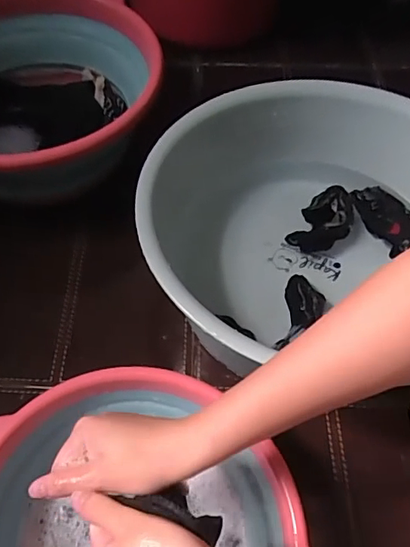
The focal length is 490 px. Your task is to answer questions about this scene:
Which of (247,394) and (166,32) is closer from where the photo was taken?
(247,394)

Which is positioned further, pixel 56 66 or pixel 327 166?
pixel 56 66

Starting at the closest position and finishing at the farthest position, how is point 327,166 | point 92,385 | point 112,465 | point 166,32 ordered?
point 112,465 → point 92,385 → point 327,166 → point 166,32

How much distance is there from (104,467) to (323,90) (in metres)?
0.506

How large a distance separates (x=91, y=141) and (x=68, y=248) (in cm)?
19.8

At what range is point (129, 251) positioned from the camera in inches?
28.25

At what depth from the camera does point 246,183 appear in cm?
65.9

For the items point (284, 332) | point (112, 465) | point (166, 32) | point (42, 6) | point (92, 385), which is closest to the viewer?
point (112, 465)

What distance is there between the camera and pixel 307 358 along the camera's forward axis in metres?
0.306

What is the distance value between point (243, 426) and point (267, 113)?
1.412 ft

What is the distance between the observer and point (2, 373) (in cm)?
78.9

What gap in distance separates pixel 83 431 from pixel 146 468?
0.172 feet

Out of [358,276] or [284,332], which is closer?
[284,332]

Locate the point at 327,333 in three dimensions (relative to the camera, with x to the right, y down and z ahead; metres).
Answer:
(0.076, 0.038, 0.310)

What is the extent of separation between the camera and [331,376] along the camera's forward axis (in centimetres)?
30.2

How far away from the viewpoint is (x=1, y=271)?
2.374ft

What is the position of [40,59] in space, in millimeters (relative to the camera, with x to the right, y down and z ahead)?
(-259, -333, 767)

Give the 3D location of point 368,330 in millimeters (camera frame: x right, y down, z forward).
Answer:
(99, 35, 301)

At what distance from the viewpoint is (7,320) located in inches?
30.07

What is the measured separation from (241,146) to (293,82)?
0.305 feet

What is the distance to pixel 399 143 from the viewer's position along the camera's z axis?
624 mm

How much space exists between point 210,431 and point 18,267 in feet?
1.705

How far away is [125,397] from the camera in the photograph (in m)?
0.448
